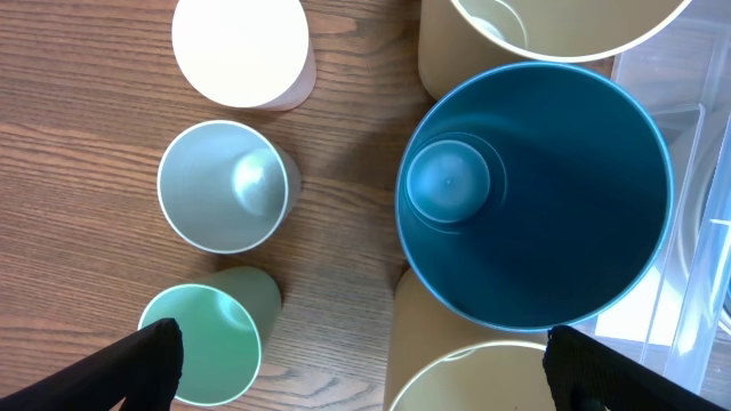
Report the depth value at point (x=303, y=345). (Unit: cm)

Approximately 30.6 centimetres

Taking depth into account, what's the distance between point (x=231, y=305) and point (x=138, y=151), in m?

Approximately 0.146 metres

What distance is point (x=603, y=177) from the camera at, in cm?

Approximately 14.9 centimetres

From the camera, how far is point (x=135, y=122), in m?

Approximately 0.296 metres

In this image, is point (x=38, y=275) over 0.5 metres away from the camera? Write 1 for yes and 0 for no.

0

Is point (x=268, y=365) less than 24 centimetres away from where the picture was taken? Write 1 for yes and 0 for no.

0

